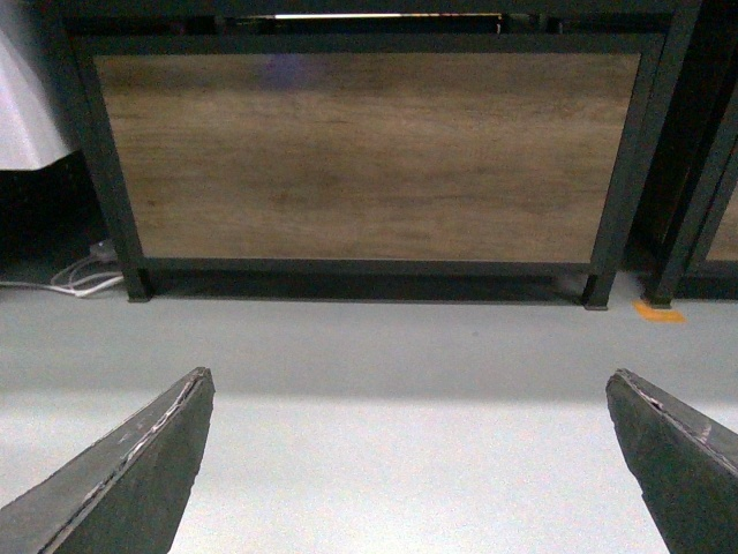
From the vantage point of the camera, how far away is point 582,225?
2.996ft

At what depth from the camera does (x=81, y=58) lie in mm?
792

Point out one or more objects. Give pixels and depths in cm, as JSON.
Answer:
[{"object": "wood panel", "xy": [370, 150], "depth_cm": 84.9}]

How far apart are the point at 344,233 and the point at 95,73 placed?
530 millimetres

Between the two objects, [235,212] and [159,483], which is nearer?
[159,483]

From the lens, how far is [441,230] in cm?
93.3

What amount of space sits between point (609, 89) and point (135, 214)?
0.935 m

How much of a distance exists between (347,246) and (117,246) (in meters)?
0.509

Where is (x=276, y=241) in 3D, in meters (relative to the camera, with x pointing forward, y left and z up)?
(0.969, 0.196, 0.086)

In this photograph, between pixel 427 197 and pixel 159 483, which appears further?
pixel 427 197

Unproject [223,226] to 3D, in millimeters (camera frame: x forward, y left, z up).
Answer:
(956, 304, 116)

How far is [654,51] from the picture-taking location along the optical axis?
0.748 metres

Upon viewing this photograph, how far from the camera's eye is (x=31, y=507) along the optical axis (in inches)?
2.45

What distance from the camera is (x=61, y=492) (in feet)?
0.211

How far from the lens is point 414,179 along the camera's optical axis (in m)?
0.876

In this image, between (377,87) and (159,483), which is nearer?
(159,483)

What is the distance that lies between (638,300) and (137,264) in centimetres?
114.2

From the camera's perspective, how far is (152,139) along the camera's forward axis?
2.822ft
